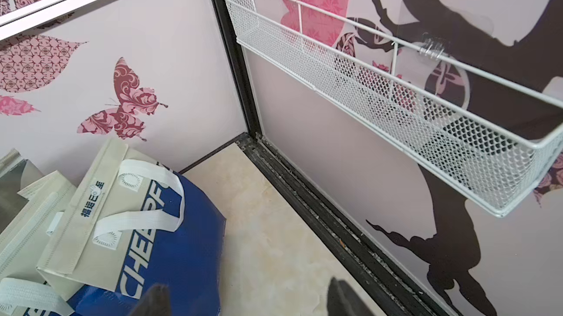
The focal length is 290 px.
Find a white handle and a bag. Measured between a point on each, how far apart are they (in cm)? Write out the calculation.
White handle: pixel (26, 293), depth ≈ 34.8 cm
Bag: pixel (139, 230), depth ≈ 37.9 cm
Difference across the image ≈ 13.7 cm
Depth difference = 37.9 − 34.8 = 3.1 cm
Distance = √(difference across the image² + depth difference²) = √(13.7² + 3.1²) = 14.0 cm
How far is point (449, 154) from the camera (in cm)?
27.7
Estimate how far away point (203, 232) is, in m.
0.468
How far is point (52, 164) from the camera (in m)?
0.614
